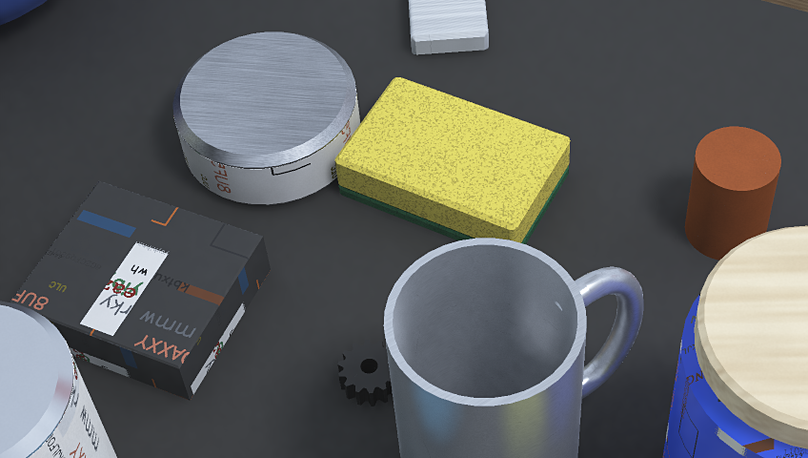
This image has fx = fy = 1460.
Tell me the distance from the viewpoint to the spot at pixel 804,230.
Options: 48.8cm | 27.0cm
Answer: 48.8cm
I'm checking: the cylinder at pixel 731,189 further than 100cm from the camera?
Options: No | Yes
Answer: No
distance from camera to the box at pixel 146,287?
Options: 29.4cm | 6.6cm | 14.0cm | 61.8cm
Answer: 61.8cm
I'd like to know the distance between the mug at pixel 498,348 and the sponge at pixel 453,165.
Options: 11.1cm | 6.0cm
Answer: 11.1cm
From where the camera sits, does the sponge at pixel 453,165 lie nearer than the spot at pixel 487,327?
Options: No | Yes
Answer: No
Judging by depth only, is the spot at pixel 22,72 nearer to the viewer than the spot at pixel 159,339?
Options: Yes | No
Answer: No
